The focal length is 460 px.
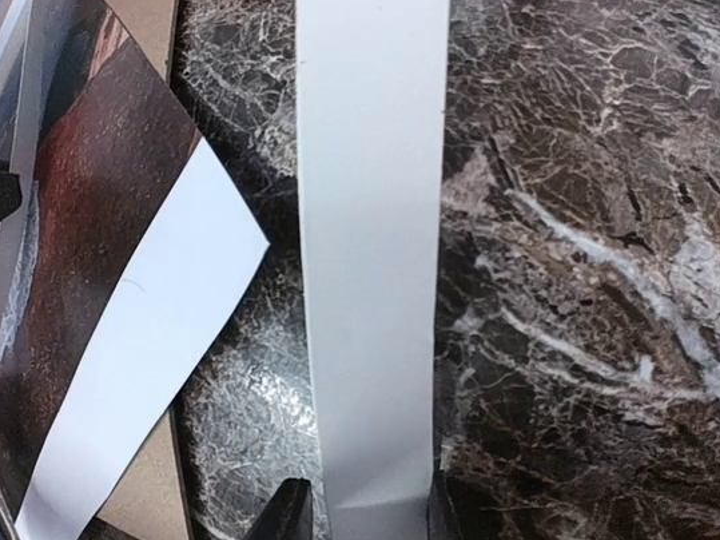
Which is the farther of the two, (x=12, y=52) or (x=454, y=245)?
(x=12, y=52)

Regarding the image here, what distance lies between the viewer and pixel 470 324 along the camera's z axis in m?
0.10

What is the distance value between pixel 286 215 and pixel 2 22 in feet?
1.31

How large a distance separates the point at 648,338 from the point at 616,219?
0.081 ft

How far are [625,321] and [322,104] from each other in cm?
7.0

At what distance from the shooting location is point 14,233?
0.645 ft

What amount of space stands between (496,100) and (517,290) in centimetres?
4.2

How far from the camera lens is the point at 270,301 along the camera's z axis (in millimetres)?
121

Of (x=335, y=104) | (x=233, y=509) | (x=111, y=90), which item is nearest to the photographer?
(x=335, y=104)

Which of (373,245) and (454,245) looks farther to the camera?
(454,245)

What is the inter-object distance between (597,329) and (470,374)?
0.094 feet

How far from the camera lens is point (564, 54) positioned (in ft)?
0.29

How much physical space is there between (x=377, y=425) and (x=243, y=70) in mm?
110

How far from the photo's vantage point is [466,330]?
0.10 m

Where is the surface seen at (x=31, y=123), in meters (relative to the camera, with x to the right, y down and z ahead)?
(-0.181, -0.079, 0.198)

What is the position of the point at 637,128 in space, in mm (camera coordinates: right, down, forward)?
(57, -29, 80)

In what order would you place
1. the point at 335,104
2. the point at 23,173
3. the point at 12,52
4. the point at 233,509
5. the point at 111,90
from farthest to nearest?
the point at 12,52 > the point at 23,173 > the point at 111,90 > the point at 233,509 > the point at 335,104

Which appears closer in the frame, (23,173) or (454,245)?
(454,245)

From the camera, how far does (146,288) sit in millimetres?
136

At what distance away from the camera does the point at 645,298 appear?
0.08m

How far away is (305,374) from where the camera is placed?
0.12 metres

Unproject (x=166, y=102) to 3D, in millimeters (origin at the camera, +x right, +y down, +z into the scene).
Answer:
(-66, -57, 139)

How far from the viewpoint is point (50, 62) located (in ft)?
0.67
